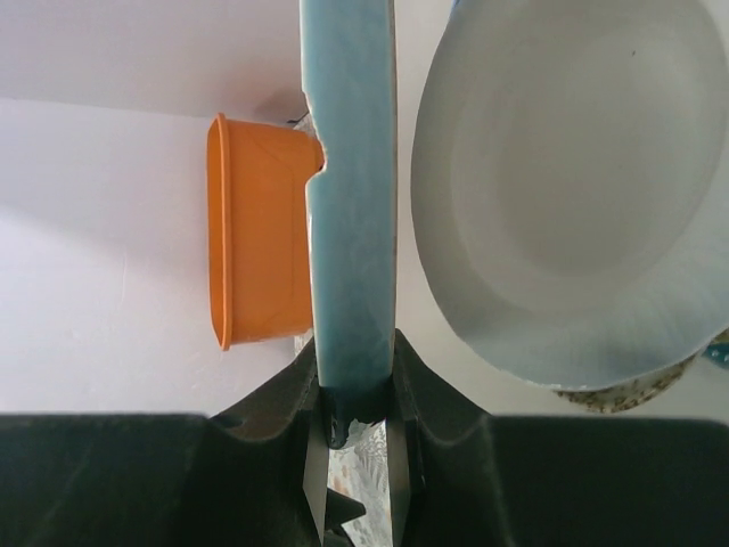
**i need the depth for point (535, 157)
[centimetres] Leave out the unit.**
21.9

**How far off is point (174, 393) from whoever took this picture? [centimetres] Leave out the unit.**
91.5

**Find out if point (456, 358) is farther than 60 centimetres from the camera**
No.

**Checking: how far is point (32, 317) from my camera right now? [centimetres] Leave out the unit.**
81.7

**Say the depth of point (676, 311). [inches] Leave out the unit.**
5.0

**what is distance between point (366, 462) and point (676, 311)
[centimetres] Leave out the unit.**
56.4

